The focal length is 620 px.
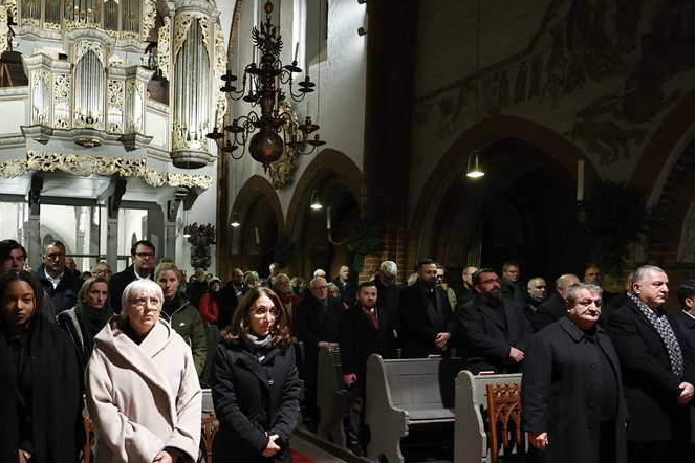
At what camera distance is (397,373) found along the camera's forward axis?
546cm

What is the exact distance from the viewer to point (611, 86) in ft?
25.7

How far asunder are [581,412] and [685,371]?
106 centimetres

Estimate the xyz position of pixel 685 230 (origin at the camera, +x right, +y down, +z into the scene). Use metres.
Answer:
(3.39, 0.04, 7.08)

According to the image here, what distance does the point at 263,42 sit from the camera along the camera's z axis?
884 centimetres

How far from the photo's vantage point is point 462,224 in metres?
10.5

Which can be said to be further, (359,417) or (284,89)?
(284,89)

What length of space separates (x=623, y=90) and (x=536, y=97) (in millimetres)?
1243

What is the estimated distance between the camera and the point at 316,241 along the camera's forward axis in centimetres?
1440

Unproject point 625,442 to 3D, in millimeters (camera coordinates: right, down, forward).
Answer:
(1648, 1292, 3986)

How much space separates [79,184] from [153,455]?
14364 millimetres

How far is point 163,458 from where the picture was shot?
2317 mm

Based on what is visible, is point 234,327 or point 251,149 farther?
point 251,149

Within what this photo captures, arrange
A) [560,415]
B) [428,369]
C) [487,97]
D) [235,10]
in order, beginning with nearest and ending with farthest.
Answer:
1. [560,415]
2. [428,369]
3. [487,97]
4. [235,10]

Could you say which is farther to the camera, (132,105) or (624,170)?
(132,105)

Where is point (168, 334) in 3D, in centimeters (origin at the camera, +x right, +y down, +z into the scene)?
(-79, 45, 260)

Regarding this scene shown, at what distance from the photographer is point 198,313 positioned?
15.9 ft

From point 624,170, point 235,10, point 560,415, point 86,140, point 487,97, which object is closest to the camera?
point 560,415

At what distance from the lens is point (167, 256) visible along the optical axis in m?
16.3

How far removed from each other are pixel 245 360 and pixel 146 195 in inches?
568

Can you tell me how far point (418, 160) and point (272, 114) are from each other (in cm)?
307

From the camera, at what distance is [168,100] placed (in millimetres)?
15864

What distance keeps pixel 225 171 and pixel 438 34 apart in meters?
8.33
